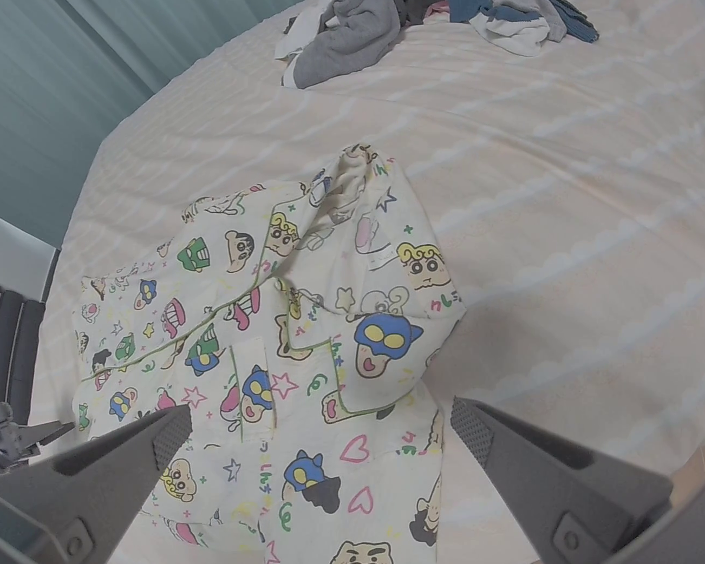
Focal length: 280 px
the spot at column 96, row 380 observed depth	30 cm
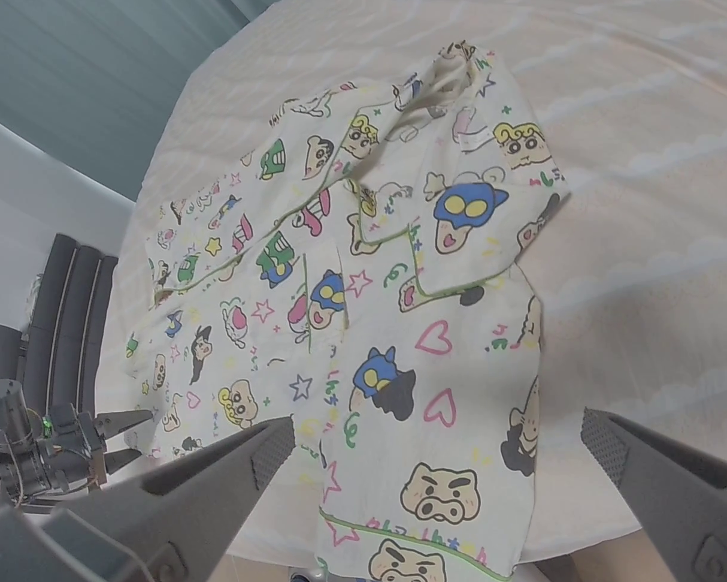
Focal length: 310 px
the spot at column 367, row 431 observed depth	19 cm
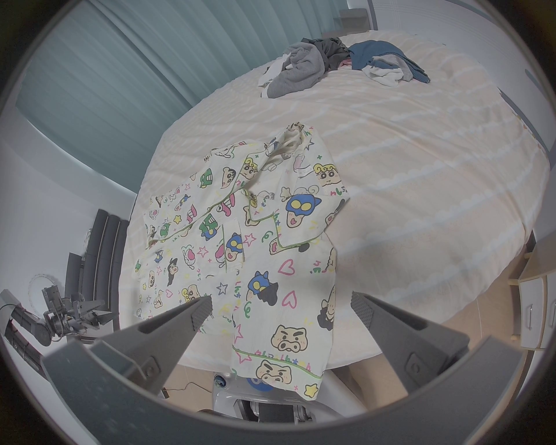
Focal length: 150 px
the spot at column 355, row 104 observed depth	27 cm
